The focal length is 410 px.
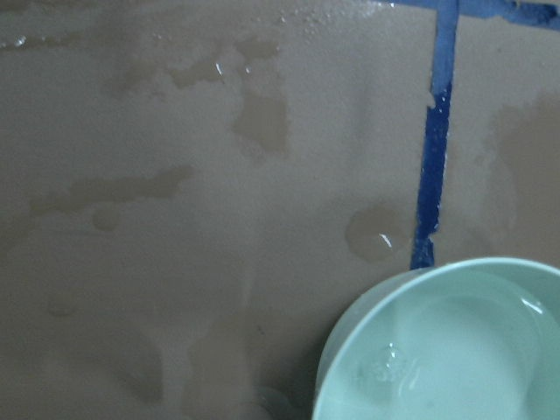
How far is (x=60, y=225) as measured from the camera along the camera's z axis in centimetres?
15.5

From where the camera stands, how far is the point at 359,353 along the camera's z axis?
0.160 m

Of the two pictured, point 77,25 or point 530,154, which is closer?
point 77,25

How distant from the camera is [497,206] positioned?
174 millimetres

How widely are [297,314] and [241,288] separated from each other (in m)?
0.025

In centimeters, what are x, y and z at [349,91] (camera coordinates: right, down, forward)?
(2.8, -4.9, 16.6)

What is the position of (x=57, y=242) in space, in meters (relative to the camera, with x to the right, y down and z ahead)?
(-0.085, 0.012, 0.155)

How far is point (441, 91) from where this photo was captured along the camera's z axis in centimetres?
17.0

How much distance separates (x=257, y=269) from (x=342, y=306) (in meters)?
0.039

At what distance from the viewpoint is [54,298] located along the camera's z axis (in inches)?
6.13

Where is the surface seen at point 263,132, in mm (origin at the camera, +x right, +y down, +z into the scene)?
(-7, -32, 163)

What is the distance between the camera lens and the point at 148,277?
0.159 m

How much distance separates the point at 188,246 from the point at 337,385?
80mm

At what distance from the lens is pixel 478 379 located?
168 millimetres

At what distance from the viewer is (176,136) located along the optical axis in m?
0.159

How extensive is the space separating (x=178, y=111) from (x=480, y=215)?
5.21 inches

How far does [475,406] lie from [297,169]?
0.406ft

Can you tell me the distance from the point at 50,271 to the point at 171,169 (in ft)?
0.198

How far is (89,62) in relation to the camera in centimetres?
15.4
